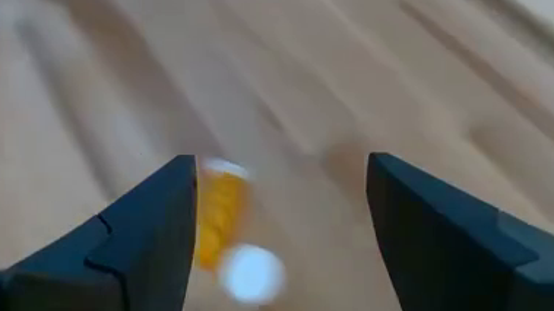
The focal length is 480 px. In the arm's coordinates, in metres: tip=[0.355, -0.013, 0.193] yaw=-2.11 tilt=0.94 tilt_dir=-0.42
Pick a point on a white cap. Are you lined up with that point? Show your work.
White cap: pixel (253, 267)
Spot straight below the gripper: (315, 308)
Offset right in the image ≈ -0.027 m
Offset up in the image ≈ 0.010 m
Image right, in the arm's axes = (cos(yaw), sin(yaw)) = (cos(-2.11), sin(-2.11)) = (-0.513, -0.858)
Image up, in the arm's axes = (-sin(yaw), cos(yaw)) = (0.858, -0.513)
Move = offset right × image right + offset up × image up = -0.027 × (-0.513, -0.858) + 0.010 × (0.858, -0.513) = (0.022, 0.018) m
Goal = tip + move = (0.355, -0.013) + (0.022, 0.018) = (0.377, 0.005) m
Distance to move = √(0.022² + 0.018²) = 0.028 m
Lined up (within 0.02 m)? 0.028 ≥ 0.02, so no
